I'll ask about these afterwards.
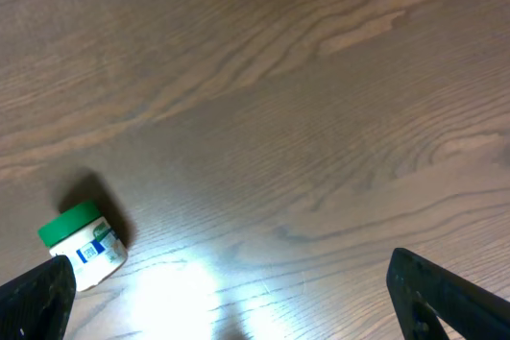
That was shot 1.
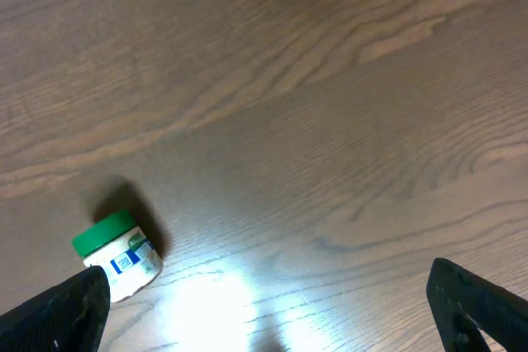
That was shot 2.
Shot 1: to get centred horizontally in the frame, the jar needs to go right.
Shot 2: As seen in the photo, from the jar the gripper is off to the right.
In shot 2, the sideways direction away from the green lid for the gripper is right.
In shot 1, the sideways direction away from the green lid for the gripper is right.
